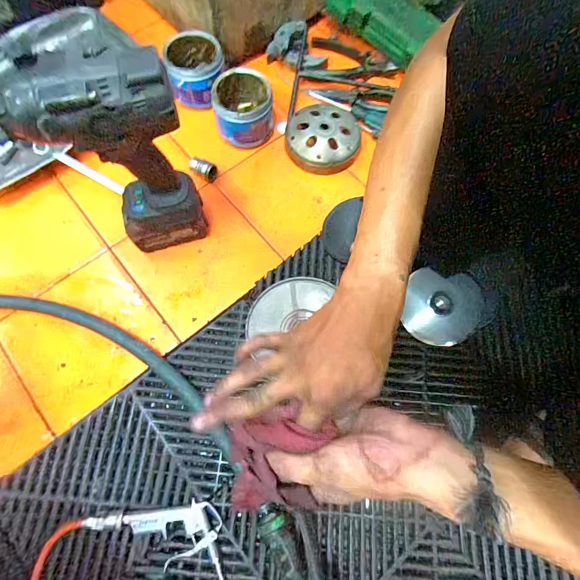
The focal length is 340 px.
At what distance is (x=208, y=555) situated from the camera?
41.8 cm

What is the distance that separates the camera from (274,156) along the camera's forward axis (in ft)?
1.970

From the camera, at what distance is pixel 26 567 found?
0.403m

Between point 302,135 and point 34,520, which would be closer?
point 34,520

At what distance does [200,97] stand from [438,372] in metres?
0.613

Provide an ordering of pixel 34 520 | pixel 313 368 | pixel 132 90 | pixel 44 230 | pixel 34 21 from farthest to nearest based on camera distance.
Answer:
pixel 34 21, pixel 44 230, pixel 34 520, pixel 132 90, pixel 313 368

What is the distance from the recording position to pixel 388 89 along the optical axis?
2.109ft

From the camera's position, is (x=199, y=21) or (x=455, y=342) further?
(x=199, y=21)

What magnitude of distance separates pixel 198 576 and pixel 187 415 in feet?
0.607

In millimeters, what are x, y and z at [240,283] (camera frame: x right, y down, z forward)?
(-78, -11, 536)

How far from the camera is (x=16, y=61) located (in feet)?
2.132

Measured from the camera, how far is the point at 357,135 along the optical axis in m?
0.589

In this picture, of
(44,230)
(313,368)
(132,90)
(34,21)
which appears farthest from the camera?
(34,21)

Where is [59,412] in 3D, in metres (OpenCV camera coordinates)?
(-0.316, 0.168, 0.470)

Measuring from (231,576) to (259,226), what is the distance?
0.476 metres

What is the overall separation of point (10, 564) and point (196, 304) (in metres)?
0.372

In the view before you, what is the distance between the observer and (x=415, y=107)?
306mm

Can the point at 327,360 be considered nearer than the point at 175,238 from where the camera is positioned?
Yes

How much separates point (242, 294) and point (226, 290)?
0.026 meters

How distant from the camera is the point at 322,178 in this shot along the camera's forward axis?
599 millimetres

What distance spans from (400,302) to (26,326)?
525mm

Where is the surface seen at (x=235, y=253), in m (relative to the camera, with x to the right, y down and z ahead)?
(-0.087, -0.058, 0.548)

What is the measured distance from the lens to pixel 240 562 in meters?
0.418
